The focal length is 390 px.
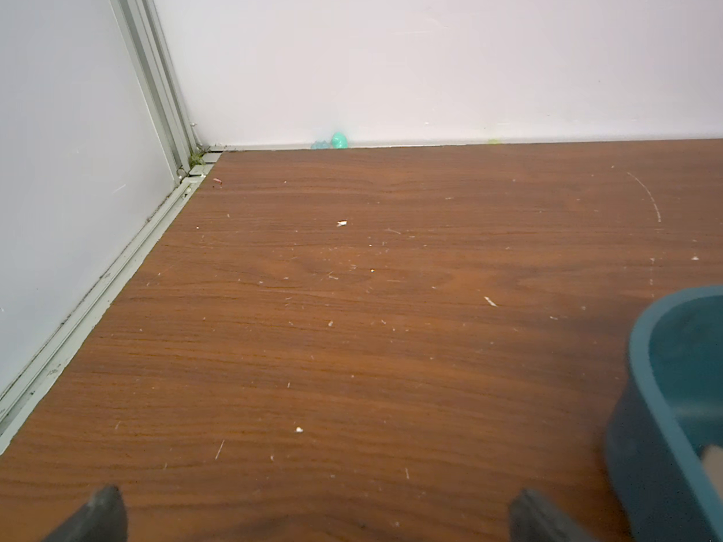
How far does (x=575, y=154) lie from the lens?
0.406 metres

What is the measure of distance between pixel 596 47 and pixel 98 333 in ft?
1.627

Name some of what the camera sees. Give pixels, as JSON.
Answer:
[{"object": "dark box", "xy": [640, 456]}]

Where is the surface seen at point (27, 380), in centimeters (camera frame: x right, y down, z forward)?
(-24.4, 7.5, 25.6)

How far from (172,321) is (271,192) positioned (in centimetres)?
16.8

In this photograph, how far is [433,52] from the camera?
38.8 centimetres

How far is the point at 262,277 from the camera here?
0.296 metres

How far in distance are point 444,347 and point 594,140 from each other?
0.316m

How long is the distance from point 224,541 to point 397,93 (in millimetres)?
392

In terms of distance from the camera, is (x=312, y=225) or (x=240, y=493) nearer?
(x=240, y=493)

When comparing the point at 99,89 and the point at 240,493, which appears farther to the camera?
the point at 99,89

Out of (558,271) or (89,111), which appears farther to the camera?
(89,111)

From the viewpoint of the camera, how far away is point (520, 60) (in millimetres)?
396

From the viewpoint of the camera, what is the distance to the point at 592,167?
38.8cm

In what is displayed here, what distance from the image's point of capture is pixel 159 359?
246mm

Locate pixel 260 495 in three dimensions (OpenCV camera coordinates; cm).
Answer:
(-4.9, 10.0, 18.5)

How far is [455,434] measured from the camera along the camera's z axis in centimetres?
20.7

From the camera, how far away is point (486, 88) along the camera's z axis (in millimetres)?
411
